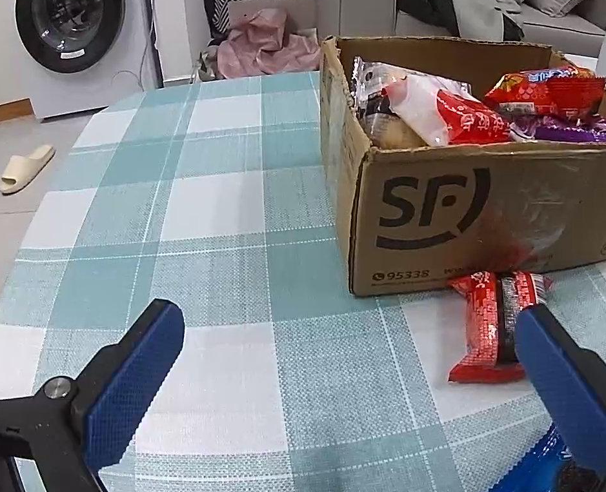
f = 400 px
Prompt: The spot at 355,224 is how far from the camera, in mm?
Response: Roughly 191 mm from the viewpoint.

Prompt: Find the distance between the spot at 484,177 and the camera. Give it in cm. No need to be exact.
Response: It's 16 cm away.

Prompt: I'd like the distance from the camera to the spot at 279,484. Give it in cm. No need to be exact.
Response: Estimated at 16 cm.

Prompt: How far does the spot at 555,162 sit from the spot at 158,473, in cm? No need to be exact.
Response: Looks like 24 cm.

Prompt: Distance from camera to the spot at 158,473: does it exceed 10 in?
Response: No.

